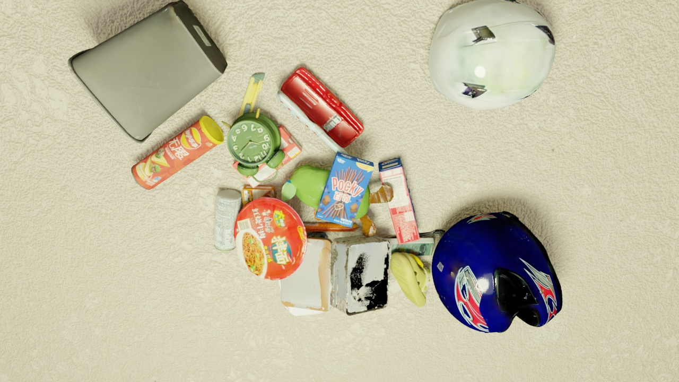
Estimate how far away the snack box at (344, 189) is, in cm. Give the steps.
Edges: (356, 157), (334, 223)
True size ≈ 15.0 cm
Size in the image = sqrt((356 - 334)^2 + (223 - 157)^2) = 70 px
Focal length ≈ 490 px
Distance = focal length * true size / size in the image = 490 * 15.0 / 70 = 105.0 cm
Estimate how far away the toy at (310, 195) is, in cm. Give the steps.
Edges: (281, 186), (376, 227)
True size ≈ 23.9 cm
Size in the image = sqrt((376 - 281)^2 + (227 - 186)^2) = 103 px
Distance = focal length * true size / size in the image = 490 * 23.9 / 103 = 113.7 cm
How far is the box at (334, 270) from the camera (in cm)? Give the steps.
Edges: (279, 281), (388, 281)
True size ≈ 26.2 cm
Size in the image = 388 - 279 = 109 px
Distance = focal length * true size / size in the image = 490 * 26.2 / 109 = 117.8 cm
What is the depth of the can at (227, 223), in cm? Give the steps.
Edges: (229, 189), (225, 250)
True size ≈ 15.0 cm
Size in the image = sqrt((229 - 225)^2 + (250 - 189)^2) = 61 px
Distance = focal length * true size / size in the image = 490 * 15.0 / 61 = 120.5 cm
